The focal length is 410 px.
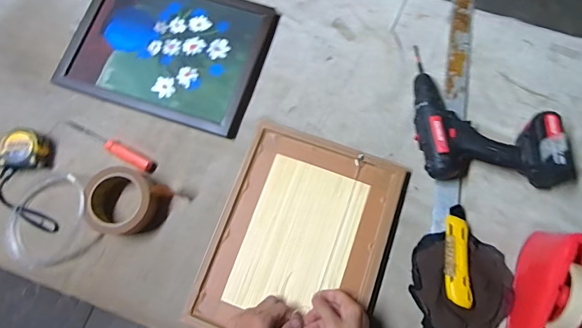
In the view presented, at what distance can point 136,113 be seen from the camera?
2.340 ft

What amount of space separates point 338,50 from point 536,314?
0.507m

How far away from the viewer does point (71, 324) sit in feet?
4.433

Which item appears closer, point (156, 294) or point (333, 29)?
point (156, 294)

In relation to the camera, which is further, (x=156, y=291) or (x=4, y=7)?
(x=4, y=7)

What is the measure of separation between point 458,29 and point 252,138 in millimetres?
419

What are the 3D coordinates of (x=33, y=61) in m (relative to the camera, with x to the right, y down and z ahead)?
(-0.460, -0.186, 0.726)

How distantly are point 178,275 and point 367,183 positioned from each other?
33.5 centimetres

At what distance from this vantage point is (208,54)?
0.718 m

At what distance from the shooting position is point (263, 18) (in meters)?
0.723

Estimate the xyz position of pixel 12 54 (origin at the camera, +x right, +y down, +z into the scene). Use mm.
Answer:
(-508, -202, 739)

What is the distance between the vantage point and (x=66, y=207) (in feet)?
2.230

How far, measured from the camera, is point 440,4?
729 mm

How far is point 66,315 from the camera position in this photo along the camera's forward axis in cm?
135.0

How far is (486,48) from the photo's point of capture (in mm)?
708

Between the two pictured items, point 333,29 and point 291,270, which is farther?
point 333,29

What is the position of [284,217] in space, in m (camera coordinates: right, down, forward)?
(-0.010, 0.082, 0.653)

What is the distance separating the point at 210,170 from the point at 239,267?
16.3 cm

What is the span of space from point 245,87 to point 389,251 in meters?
0.361

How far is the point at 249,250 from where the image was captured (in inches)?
25.32

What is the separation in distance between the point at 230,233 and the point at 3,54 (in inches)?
21.17
